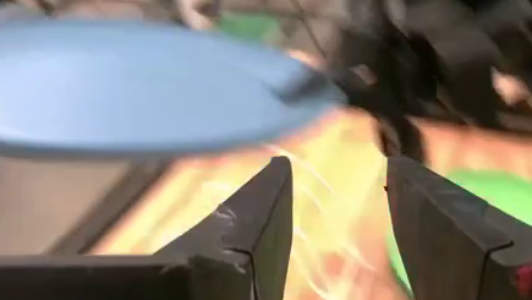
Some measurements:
Is the blue plate at x=92, y=83 found on the right side of the jaws from the camera's view?
No
How deep is the blue plate at x=92, y=83 relative to the fingertips, in the gripper's pointing direction, in centimetres? Tell me briefly.
12.3 cm from the fingertips.
